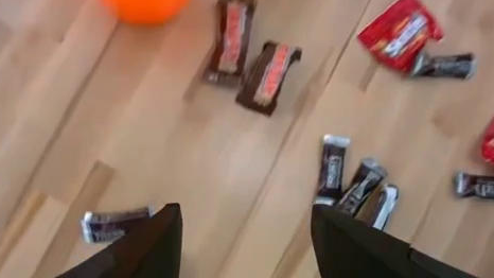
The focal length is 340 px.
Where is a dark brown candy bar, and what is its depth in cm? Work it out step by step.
Pixel: (258, 96)
Endpoints: (252, 109), (285, 45)
Size in the image = √((285 − 252)² + (109 − 45)²) = 72 px
Physical size ≈ 7.4 cm
Distance from the camera = focal length × physical size / size in the image = 340 × 7.4 / 72 = 34.9 cm
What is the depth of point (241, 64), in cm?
34.8
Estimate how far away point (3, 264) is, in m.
0.332
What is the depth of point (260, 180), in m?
0.368
